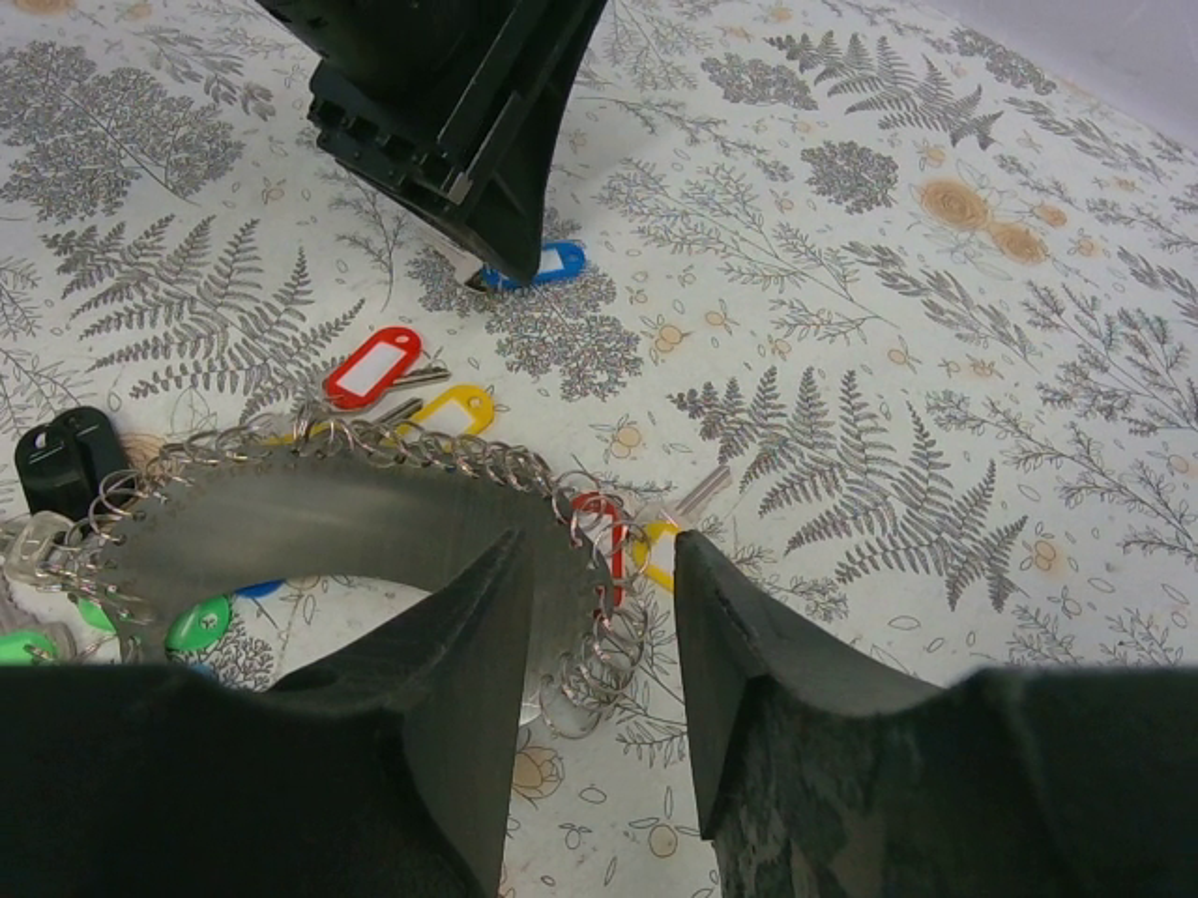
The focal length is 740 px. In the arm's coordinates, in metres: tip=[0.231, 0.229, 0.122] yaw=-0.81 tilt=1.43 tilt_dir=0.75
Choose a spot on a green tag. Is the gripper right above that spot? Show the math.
Green tag: at (14, 644)
Going straight down, the gripper lands at: (571, 694)
Offset right in the image ≈ -0.181 m
Offset up in the image ≈ 0.009 m
Image right, in the arm's axes = (cos(yaw), sin(yaw)) = (cos(-0.81), sin(-0.81)) = (0.689, -0.724)
Image up, in the arm's axes = (-sin(yaw), cos(yaw)) = (0.724, 0.689)
Move = offset right × image right + offset up × image up = -0.181 × (0.689, -0.724) + 0.009 × (0.724, 0.689) = (-0.118, 0.137) m
Target = tip + move = (0.231, 0.229) + (-0.118, 0.137) = (0.113, 0.366) m
Distance to move = √((-0.118)² + 0.137²) = 0.181 m
Lined up (within 0.02 m)? 0.181 ≥ 0.02, so no
